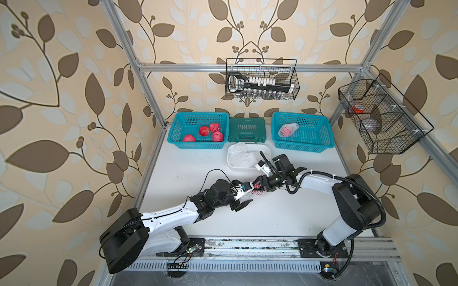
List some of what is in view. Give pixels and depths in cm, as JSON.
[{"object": "aluminium base rail", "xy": [200, 248], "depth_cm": 74.4}, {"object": "black white tool in basket", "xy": [251, 86], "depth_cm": 84.8}, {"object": "green plastic tool case", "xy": [241, 129], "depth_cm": 114.0}, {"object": "red object in wire basket", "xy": [359, 109], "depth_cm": 82.2}]
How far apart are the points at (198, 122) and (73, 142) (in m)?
0.678
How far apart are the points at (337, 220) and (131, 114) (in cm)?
102.0
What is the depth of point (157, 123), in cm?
122.3
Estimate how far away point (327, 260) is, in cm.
72.9
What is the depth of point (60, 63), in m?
0.547
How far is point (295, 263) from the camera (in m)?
0.720
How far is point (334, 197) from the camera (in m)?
0.496
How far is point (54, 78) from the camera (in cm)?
53.4
